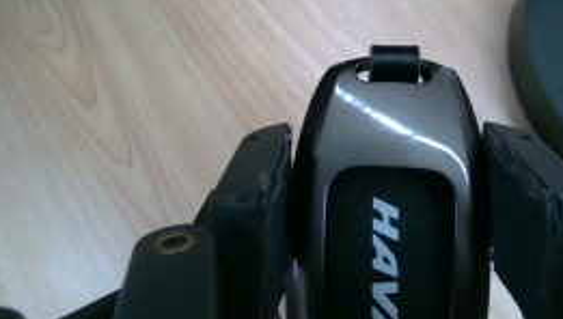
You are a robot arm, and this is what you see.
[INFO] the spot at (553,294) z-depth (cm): 7
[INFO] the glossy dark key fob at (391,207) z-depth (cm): 8
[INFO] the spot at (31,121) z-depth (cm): 26
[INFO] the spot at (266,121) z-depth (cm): 23
